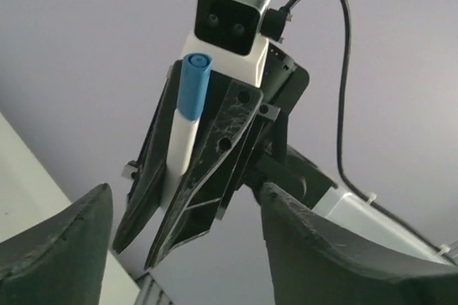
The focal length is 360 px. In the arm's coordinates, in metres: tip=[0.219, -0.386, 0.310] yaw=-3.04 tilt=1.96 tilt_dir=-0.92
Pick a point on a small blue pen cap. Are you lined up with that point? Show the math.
Small blue pen cap: at (197, 60)
Going straight down, the gripper lands: below the picture
Error right in the picture ≈ -0.039 m
Error up in the picture ≈ 0.013 m
Picture right, in the arm's axes = (cos(yaw), sin(yaw)) = (cos(-3.04), sin(-3.04)) = (-0.995, -0.101)
Picture up, in the arm's axes = (-sin(yaw), cos(yaw)) = (0.101, -0.995)
Move = error right · picture right + error up · picture up = -0.039 · (-0.995, -0.101) + 0.013 · (0.101, -0.995) = (0.040, -0.009) m
Goal = tip + move = (0.219, -0.386) + (0.040, -0.009) = (0.259, -0.395) m
Length of the move = √(0.040² + (-0.009)²) = 0.041 m
Lined up (within 0.02 m)? 0.041 ≥ 0.02, so no
